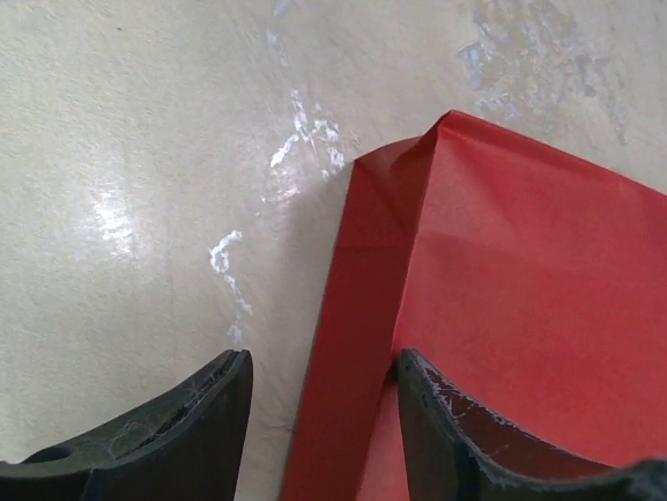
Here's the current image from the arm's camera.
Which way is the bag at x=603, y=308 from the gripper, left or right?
The bag at x=603, y=308? right.
